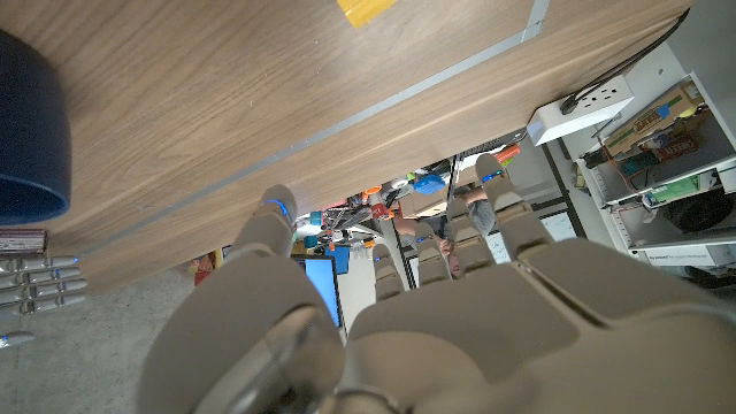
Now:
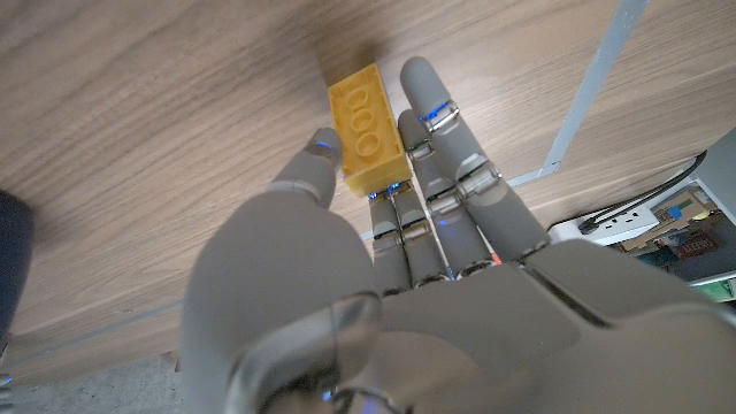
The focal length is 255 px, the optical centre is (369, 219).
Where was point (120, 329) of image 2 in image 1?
[143, 230]
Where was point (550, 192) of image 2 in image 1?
[534, 63]
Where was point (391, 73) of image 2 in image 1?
out of view
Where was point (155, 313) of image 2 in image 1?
[173, 211]
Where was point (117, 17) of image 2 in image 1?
out of view
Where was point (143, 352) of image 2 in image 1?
[165, 261]
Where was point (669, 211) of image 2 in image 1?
[658, 110]
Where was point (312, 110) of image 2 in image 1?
out of view
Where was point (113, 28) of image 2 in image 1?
out of view
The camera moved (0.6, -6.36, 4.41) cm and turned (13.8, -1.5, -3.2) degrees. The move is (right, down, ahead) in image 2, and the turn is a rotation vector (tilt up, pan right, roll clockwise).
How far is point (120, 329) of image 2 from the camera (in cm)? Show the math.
Match in image 1: (143, 230)
Lens distortion: small, but non-square pixels can throw off triangulation
Depth by eye ≈ 45.1 cm
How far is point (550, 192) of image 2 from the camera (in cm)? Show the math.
Match in image 1: (534, 63)
Lens distortion: small, but non-square pixels can throw off triangulation
Depth by eye ≈ 34.2 cm
